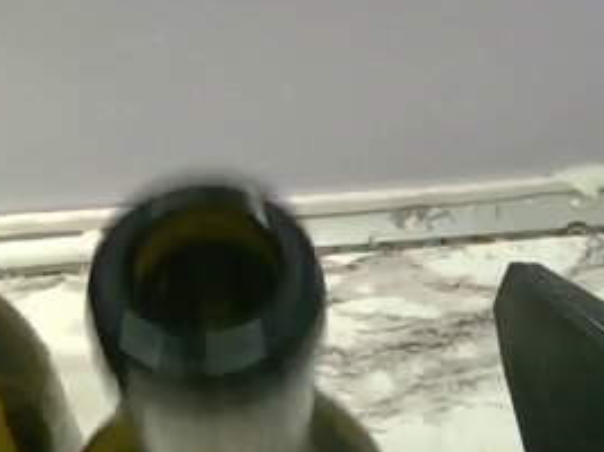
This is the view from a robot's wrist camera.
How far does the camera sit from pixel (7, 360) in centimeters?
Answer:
20.7
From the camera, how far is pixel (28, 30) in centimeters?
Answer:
37.2
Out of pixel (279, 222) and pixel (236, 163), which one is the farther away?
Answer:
pixel (236, 163)
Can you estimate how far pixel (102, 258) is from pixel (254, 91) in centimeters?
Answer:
31.0
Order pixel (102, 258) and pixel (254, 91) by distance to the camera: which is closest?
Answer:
pixel (102, 258)
